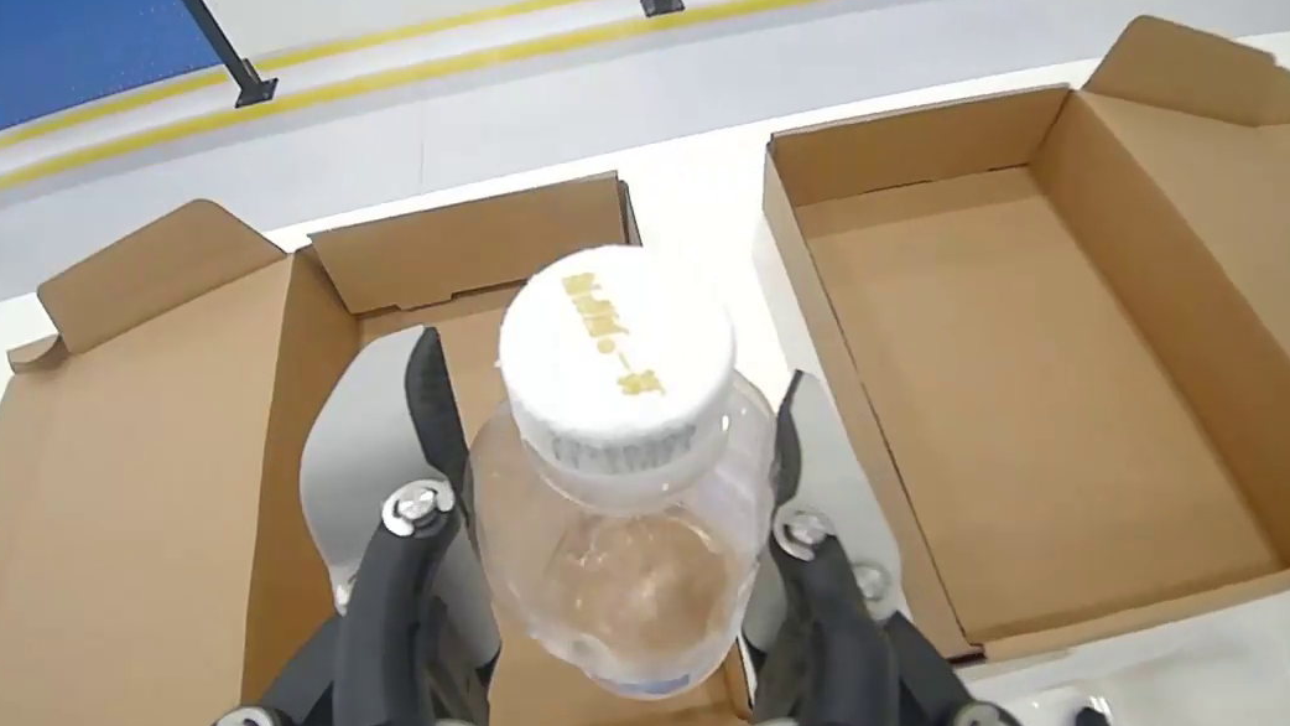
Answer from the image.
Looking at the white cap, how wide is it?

3.4 centimeters

